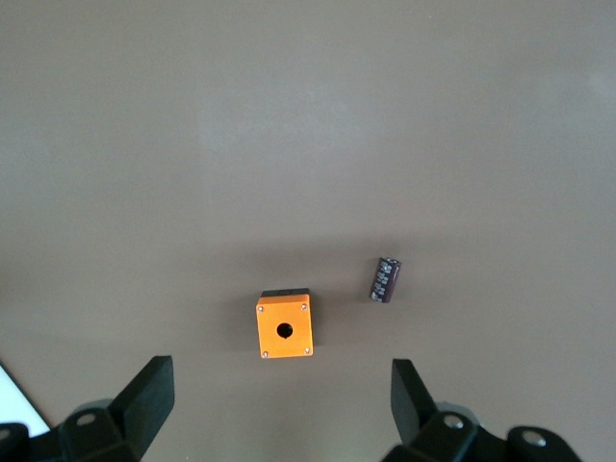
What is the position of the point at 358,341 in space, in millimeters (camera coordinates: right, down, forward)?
(74, 168, 575)

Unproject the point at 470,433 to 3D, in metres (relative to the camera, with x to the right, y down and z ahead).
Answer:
(0.043, 0.055, 0.100)

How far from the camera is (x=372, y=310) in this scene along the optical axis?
1.862 ft

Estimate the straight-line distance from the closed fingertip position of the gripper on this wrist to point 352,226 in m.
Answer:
0.40

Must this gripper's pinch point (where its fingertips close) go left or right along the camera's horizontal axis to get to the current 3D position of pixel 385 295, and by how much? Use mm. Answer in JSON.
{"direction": "right", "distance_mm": 119}

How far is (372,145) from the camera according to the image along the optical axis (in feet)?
1.74

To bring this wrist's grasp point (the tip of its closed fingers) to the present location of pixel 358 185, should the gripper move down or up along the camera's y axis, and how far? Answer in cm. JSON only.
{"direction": "up", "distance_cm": 12.8}

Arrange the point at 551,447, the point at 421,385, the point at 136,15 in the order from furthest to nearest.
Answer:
the point at 136,15
the point at 421,385
the point at 551,447

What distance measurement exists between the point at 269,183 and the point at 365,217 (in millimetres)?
147

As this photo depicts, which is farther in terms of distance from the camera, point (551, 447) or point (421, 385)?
point (421, 385)

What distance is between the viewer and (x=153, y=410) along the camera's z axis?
0.434 ft

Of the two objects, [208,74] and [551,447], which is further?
[208,74]

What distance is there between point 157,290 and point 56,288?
0.508ft

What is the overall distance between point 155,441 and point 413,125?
2.095ft

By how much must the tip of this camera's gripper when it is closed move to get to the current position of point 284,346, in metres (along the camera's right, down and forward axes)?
(-0.025, 0.098, 0.348)

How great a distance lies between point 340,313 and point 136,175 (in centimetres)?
36.2

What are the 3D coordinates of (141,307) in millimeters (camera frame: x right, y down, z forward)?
(-257, 115, 567)

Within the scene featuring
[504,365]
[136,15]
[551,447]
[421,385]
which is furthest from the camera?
[504,365]

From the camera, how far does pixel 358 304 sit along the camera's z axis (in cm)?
56.6

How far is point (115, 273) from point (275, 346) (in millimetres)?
267

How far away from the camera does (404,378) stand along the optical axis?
0.423 ft

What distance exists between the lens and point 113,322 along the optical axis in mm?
570

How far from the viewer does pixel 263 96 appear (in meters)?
0.52

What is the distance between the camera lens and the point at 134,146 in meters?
0.53

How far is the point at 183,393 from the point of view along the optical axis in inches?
23.20

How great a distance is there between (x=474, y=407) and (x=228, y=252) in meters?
0.46

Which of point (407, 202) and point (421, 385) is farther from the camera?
point (407, 202)
